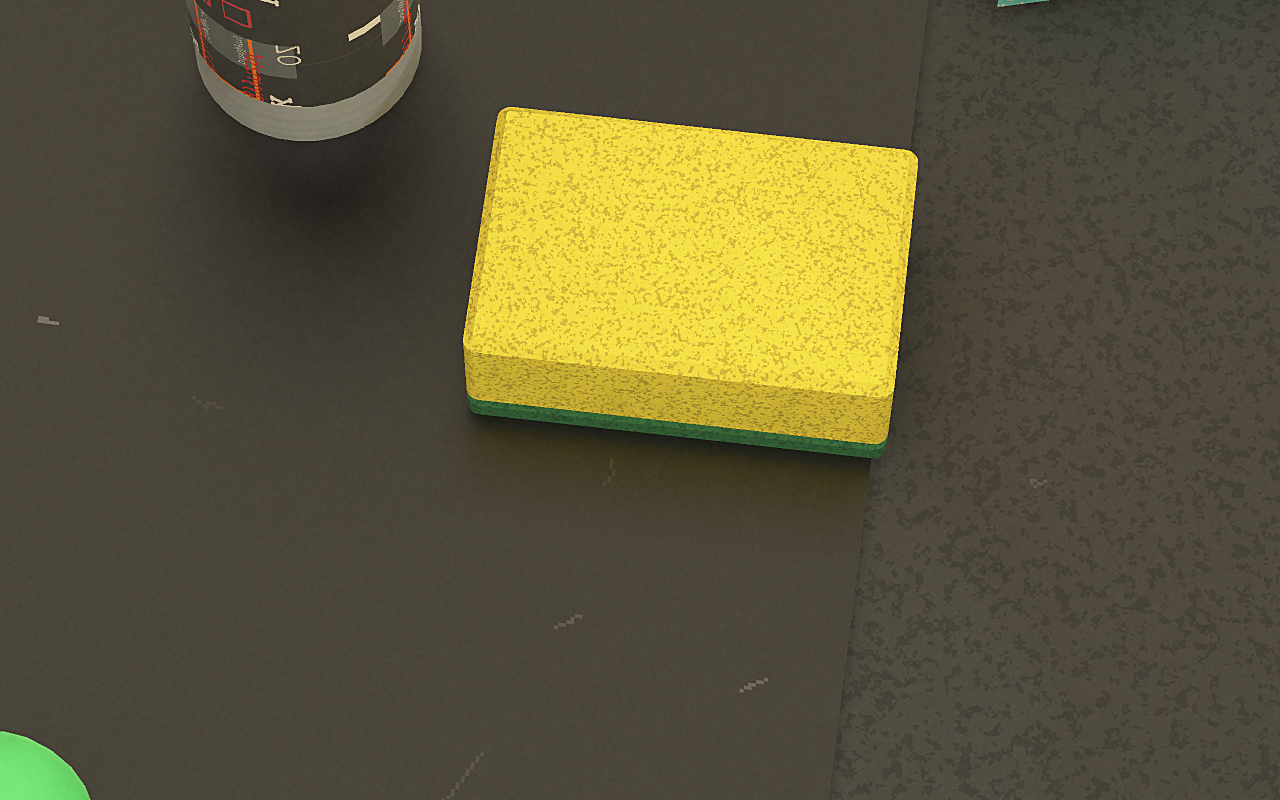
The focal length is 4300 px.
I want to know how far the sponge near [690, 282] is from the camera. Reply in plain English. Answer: About 0.864 m from the camera.
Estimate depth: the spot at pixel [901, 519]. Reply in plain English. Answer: Its depth is about 0.879 m.
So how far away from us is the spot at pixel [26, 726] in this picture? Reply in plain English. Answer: It's roughly 0.857 m from the lens.
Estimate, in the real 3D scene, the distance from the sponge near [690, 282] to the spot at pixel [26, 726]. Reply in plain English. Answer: They're about 0.160 m apart.
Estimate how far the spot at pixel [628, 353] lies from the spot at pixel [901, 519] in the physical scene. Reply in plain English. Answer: 0.069 m
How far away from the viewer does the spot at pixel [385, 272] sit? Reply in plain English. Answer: About 0.900 m.
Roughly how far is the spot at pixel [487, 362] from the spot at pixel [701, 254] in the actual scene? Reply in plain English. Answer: It's about 0.048 m.
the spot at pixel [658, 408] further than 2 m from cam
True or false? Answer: False
